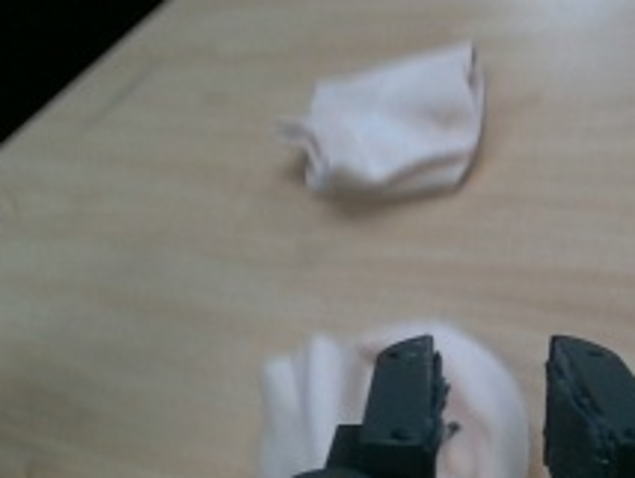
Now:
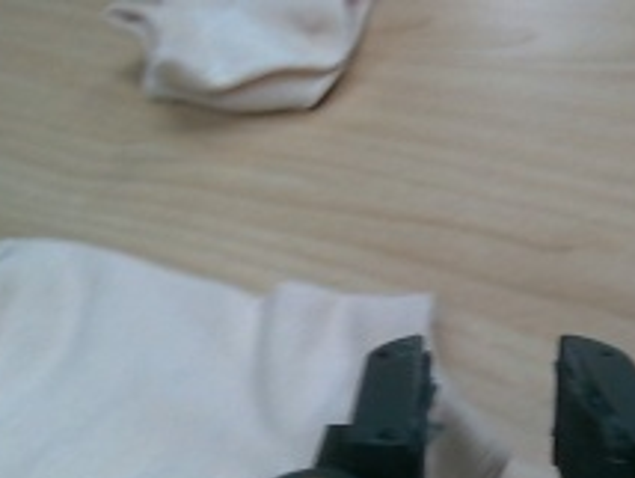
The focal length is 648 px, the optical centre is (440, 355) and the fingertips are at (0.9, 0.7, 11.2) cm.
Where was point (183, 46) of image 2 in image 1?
[343, 151]
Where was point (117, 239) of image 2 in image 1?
[314, 316]
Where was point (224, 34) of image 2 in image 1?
[374, 136]
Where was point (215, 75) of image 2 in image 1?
[374, 172]
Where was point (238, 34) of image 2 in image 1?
[386, 134]
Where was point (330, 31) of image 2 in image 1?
[461, 119]
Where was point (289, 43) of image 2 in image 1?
[428, 135]
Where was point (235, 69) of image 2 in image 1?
[390, 165]
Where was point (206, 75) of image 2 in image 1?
[368, 174]
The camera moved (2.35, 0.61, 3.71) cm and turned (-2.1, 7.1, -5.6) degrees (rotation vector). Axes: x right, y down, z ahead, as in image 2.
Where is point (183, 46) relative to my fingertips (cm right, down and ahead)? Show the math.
Match in image 1: (343, 151)
Lens distortion: small
Corrected for the turn = (343, 151) rotated by (2.1, -7.1, 5.6) degrees = (280, 106)
Shift in x = 280 − 183 = 97 px
Pixels from centre = 280 − 440 = -160 px
Depth = (focal length × move right − pixels from centre × move ahead) / shift = (648 × 2.35 − (-160) × 3.71) / 97 = (1522.8 − (-593.6)) / 97 = 2116.4 / 97 = 21.8 cm
Right of the camera ≈ -8.8 cm
Down from the camera ≈ -10.5 cm
From the fingertips = (right, down, depth) − fingertips = (-8.8, -10.5, 21.8) − (0.9, 0.7, 11.2) = (-9.7, -11.2, 10.6) cm
If I closed now, would that point be between the fingertips? no
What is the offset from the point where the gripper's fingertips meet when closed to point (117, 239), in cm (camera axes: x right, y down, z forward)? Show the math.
Match in image 1: (314, 316)
Lens distortion: small
Corrected for the turn = (314, 316) rotated by (2.1, -7.1, 5.6) degrees = (234, 274)
Shift in x = 234 − 117 = 117 px
Pixels from centre = 234 − 440 = -206 px
Depth = (focal length × move right − pixels from centre × move ahead) / shift = (648 × 2.35 − (-206) × 3.71) / 117 = (1522.8 − (-764.26)) / 117 = 2287.06 / 117 = 19.5 cm
Right of the camera = (x − centre x) × depth / focal length = (117 − 440) × 19.5 / 648 = -9.7 cm
Down from the camera = (y − centre y) × depth / focal length = (239 − 355) × 19.5 / 648 = -3.5 cm
From the fingertips = (right, down, depth) − fingertips = (-9.7, -3.5, 19.5) − (0.9, 0.7, 11.2) = (-10.6, -4.2, 8.3) cm
If I closed now, would that point be between the fingertips? no
